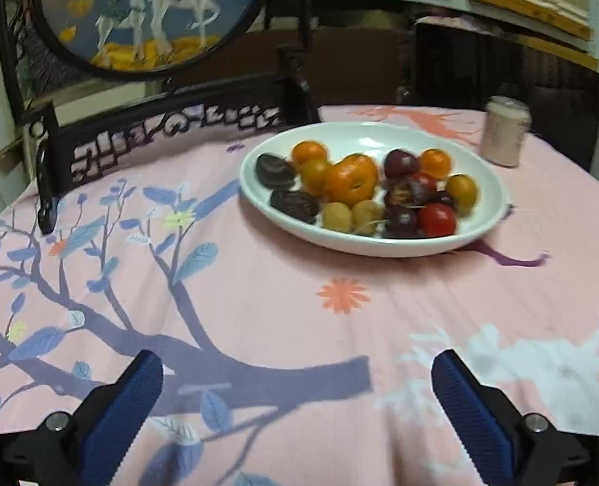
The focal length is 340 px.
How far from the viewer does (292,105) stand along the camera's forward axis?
453 millimetres

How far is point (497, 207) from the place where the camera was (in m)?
0.255

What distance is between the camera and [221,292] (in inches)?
8.84

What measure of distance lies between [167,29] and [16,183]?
1263mm

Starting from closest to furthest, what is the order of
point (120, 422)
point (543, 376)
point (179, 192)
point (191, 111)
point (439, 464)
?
point (120, 422)
point (439, 464)
point (543, 376)
point (179, 192)
point (191, 111)

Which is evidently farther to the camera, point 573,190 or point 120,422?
point 573,190

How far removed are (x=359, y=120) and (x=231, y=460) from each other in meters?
0.518

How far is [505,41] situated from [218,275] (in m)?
1.257

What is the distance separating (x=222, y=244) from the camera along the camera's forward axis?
0.865ft

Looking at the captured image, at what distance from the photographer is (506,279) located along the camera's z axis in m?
0.229

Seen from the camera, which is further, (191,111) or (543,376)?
(191,111)

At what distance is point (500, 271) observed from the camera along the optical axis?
23.5 cm

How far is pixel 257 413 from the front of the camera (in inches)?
6.13

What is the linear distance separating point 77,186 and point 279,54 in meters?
0.326

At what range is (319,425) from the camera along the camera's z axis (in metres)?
0.151

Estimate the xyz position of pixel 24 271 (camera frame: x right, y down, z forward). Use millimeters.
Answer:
(-278, 25, 252)

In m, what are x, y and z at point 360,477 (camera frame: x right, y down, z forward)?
(0.029, 0.110, 0.127)

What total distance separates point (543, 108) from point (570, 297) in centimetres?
180.0

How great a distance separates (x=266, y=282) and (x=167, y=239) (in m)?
0.106

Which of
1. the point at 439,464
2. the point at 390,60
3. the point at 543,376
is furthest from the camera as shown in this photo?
the point at 390,60

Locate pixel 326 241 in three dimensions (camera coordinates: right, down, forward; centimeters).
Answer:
(1.8, -0.1, 22.8)

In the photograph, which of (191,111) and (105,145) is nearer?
(105,145)

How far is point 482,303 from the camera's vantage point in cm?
21.1
